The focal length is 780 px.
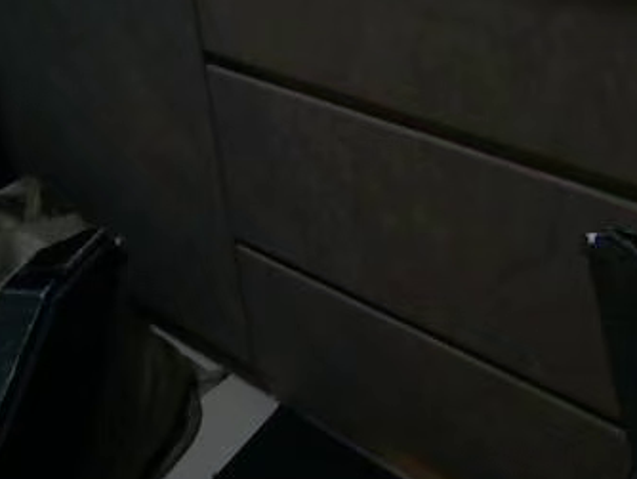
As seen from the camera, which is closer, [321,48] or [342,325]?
[321,48]

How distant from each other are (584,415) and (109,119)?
1.847 feet

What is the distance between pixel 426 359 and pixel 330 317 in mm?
111

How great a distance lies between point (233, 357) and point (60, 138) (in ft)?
1.144

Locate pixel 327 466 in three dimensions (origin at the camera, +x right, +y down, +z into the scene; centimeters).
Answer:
(1.0, 26.9, 95.1)

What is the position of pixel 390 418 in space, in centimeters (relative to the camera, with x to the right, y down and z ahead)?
(7.5, 18.8, 84.0)

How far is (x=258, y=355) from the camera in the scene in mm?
938

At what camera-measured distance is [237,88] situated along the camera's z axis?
683 mm

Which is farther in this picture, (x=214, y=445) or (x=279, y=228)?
(x=214, y=445)

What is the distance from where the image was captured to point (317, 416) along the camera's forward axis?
3.086 ft

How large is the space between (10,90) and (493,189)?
0.659 m

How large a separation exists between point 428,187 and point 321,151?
105mm

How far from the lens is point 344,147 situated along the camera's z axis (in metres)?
0.639

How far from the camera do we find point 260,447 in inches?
38.39

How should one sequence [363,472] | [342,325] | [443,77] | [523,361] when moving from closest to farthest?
[443,77] < [523,361] < [342,325] < [363,472]

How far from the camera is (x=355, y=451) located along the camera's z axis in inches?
37.75

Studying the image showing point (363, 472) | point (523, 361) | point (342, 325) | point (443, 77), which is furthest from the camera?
point (363, 472)

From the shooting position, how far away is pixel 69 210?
3.380ft

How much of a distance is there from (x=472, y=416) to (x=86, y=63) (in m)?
0.532

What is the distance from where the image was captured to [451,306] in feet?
2.196

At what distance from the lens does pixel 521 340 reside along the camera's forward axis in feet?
2.093

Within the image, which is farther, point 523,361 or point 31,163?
point 31,163

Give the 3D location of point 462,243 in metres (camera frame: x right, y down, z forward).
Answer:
(0.114, 0.002, 0.619)
